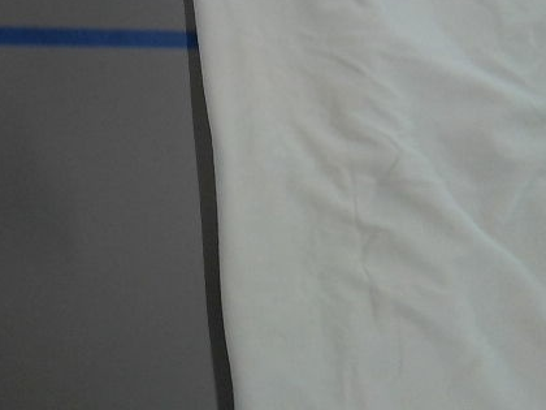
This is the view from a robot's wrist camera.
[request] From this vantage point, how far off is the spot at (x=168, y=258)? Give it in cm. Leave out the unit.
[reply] 29.6
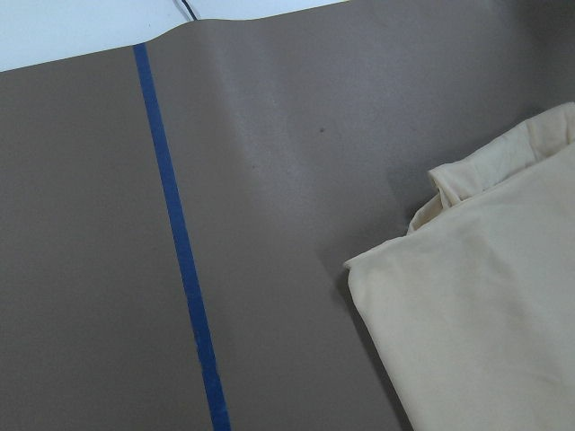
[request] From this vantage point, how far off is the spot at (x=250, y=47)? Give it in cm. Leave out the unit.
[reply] 34.5
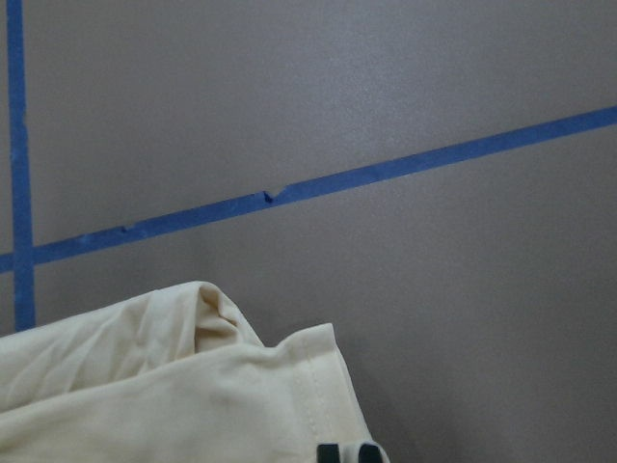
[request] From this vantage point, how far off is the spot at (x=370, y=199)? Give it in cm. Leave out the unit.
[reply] 22.7
